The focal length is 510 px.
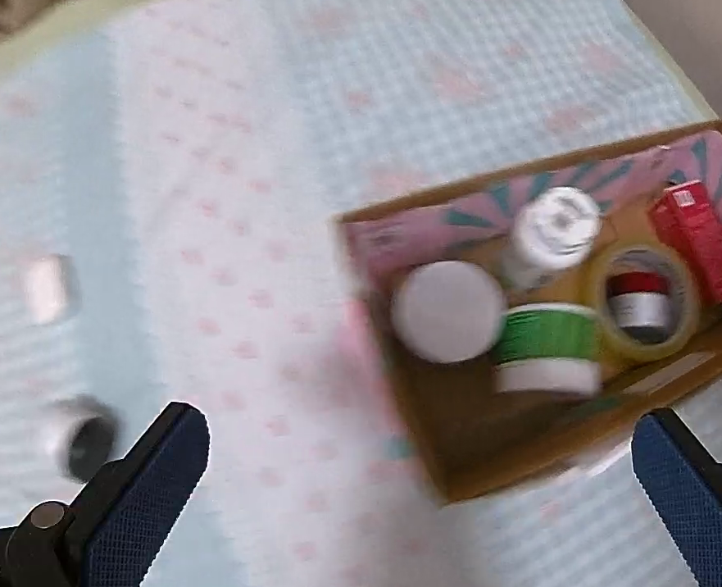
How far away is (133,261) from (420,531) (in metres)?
0.306

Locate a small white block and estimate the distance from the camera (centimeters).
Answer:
[50, 286], 38.4 centimeters

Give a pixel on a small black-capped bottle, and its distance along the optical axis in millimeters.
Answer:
[83, 434], 322 millimeters

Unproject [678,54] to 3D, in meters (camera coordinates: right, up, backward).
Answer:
(0.472, 0.362, -0.586)

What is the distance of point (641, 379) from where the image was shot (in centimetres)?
30.2

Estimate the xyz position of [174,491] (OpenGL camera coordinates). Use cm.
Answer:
(-4.0, -4.2, -9.5)

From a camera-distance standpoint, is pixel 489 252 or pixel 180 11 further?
pixel 180 11

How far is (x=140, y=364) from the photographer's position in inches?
14.39

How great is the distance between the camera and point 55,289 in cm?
38.3

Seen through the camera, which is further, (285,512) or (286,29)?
(286,29)

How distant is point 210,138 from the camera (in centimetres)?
42.0

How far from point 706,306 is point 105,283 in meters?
0.489

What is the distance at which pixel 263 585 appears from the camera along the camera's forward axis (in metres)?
0.314

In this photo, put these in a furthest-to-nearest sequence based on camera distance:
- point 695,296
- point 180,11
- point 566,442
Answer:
point 180,11
point 695,296
point 566,442

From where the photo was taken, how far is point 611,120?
0.408 m

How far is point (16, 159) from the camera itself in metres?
0.424

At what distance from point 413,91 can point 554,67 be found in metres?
0.146

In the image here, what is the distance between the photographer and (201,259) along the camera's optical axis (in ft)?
1.274

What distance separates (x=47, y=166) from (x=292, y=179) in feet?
0.853
